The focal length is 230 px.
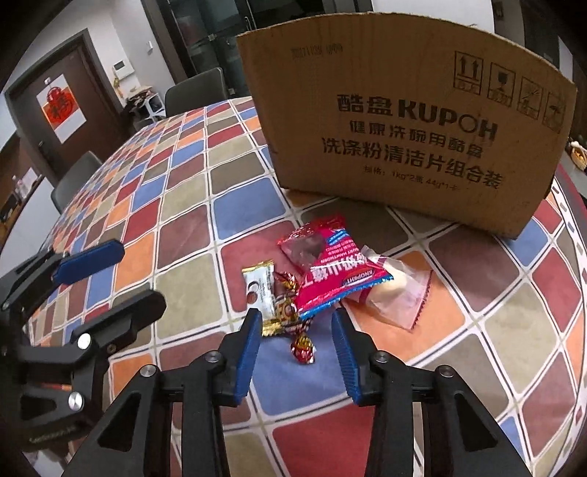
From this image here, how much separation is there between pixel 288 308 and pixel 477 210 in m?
0.156

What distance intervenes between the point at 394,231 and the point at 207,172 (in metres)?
0.249

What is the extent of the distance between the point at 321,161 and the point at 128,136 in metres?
2.300

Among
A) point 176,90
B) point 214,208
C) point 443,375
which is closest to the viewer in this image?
point 443,375

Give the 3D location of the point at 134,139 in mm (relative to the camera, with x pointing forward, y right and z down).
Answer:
(668, -670, -470)

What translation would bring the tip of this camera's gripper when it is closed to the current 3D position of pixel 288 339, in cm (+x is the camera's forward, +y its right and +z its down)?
(0.8, -0.6, 1.9)

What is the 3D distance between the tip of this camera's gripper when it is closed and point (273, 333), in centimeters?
2.4

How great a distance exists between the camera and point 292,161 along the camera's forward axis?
178mm

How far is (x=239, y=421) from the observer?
0.364ft

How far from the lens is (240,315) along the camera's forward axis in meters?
0.155

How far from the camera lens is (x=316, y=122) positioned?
13.7 centimetres

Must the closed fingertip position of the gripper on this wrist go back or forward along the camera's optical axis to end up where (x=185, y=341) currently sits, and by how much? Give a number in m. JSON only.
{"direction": "forward", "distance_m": 0.021}

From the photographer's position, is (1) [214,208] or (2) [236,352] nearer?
(2) [236,352]

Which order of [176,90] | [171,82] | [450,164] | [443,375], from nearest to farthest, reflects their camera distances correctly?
[443,375] → [450,164] → [176,90] → [171,82]

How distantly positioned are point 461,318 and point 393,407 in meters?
0.105

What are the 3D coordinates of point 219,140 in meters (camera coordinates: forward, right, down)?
(0.344, -0.135, -0.196)

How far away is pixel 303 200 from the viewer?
206 mm

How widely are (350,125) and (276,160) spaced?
75 millimetres

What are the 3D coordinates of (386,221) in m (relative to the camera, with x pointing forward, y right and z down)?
(0.173, 0.073, -0.025)

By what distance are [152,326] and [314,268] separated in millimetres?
152

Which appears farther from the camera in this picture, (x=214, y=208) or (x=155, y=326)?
(x=214, y=208)

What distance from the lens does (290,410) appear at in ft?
0.366

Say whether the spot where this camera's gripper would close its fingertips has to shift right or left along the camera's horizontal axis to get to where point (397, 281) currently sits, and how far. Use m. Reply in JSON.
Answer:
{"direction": "right", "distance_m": 0.062}

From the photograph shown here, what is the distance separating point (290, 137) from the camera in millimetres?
157

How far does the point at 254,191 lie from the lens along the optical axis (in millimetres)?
231

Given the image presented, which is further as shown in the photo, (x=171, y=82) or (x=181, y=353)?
(x=171, y=82)

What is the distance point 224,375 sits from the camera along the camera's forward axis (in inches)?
2.75
